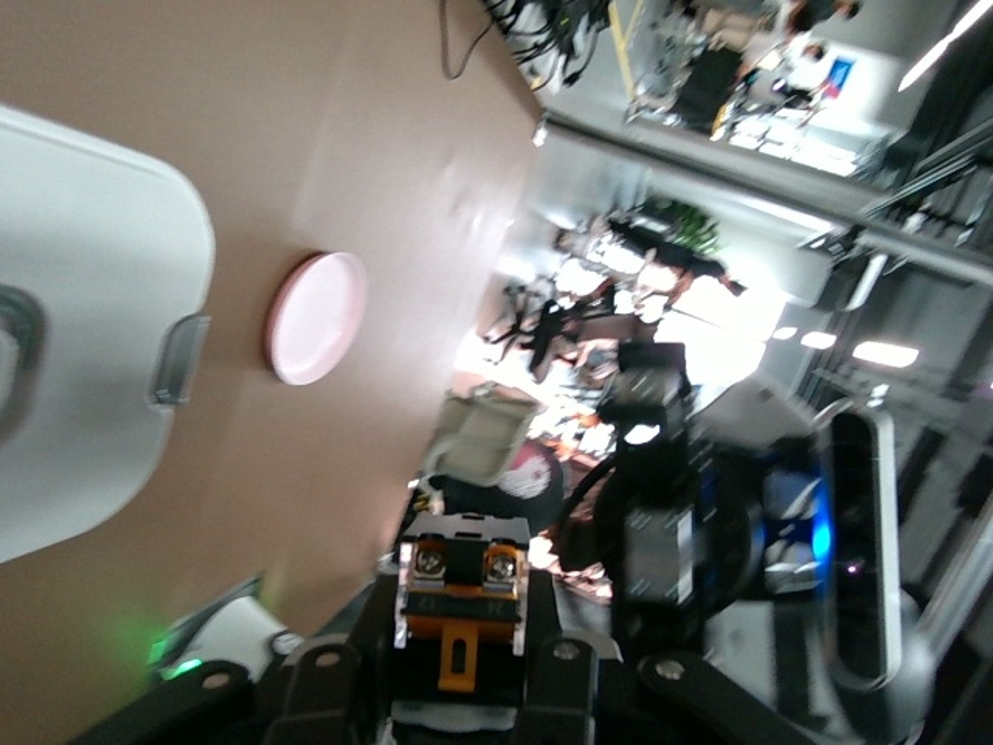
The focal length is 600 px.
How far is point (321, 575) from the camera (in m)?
1.199
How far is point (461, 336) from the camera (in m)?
1.440
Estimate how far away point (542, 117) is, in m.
1.352
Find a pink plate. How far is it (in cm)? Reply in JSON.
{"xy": [315, 317], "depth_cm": 79.6}
